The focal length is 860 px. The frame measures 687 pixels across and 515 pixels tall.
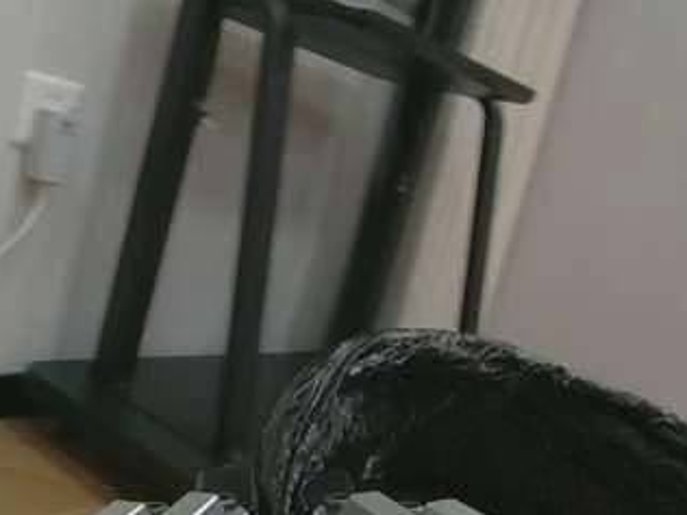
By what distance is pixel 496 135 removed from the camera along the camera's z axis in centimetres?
131.8

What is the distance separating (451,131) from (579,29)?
45.5cm

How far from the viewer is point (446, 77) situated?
1190 mm

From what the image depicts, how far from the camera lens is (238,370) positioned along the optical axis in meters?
0.893

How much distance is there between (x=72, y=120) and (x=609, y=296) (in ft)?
3.701

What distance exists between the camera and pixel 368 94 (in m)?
1.495

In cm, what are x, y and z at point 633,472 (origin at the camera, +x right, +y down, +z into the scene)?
(9.0, 6.8, 28.1)

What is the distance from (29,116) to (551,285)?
44.95 inches

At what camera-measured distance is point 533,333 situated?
1.766 metres

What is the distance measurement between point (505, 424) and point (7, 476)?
0.753 metres

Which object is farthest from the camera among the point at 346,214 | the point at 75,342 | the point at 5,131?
the point at 346,214

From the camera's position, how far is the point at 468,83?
1182mm

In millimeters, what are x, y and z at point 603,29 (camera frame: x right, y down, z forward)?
(486, -432, 1722)

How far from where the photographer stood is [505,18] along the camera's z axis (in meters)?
1.496

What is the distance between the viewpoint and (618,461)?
0.282 meters

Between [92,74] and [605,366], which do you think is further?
[605,366]

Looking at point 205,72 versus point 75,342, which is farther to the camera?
point 75,342
